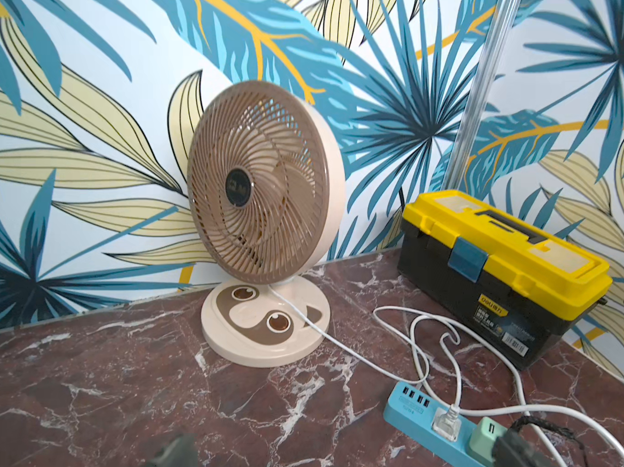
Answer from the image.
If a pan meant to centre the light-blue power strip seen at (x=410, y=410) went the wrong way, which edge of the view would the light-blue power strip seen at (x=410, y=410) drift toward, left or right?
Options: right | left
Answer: right
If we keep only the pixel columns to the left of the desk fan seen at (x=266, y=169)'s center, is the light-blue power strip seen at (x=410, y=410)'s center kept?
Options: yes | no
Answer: no
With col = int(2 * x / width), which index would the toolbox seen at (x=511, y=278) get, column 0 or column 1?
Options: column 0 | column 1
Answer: column 1
